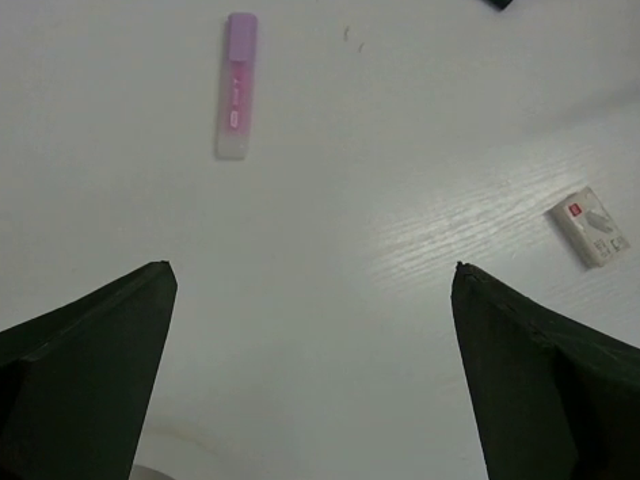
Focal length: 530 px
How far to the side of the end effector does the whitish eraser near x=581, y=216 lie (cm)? Right 19.7 cm
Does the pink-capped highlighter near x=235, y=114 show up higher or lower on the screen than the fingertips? Higher
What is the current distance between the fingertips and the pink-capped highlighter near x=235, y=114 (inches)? 11.0 in
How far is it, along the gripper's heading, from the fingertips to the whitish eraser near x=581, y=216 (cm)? 17.1 cm
